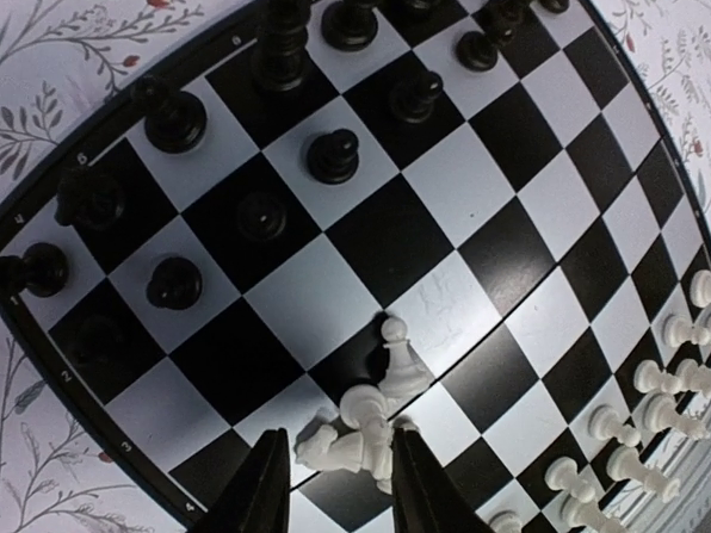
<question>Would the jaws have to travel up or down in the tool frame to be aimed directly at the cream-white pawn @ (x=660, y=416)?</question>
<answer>Down.</answer>
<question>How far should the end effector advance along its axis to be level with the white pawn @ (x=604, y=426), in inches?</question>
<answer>1.1 in.</answer>
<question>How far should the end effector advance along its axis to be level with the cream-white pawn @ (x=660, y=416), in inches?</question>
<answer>1.2 in.</answer>
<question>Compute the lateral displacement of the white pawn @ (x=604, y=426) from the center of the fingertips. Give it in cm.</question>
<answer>11.4 cm right.</answer>
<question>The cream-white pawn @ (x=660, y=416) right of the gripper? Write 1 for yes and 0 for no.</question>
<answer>1</answer>
